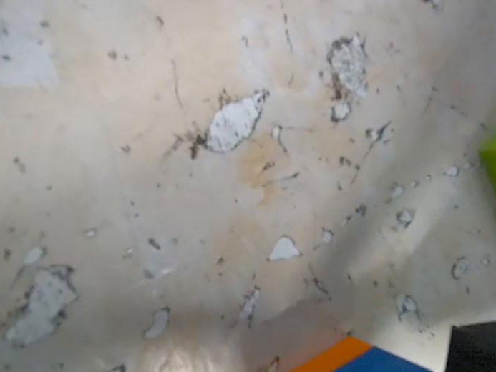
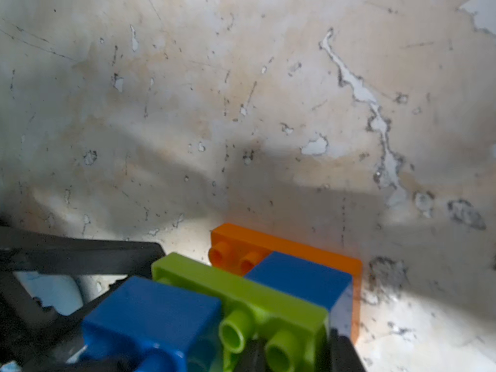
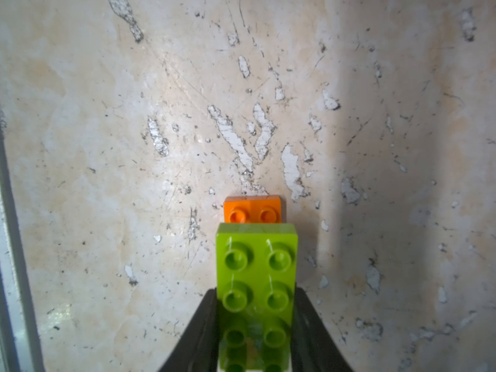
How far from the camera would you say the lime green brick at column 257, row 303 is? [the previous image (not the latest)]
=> 3.5 in
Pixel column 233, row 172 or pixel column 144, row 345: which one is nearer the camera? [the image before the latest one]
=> Pixel column 144, row 345
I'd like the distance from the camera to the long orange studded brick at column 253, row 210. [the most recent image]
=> 4.5 in
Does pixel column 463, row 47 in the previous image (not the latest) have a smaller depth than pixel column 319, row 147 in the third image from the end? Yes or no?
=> Yes
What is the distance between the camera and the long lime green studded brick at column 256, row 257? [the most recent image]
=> 3.0 in
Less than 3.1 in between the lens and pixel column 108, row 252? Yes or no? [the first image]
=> No
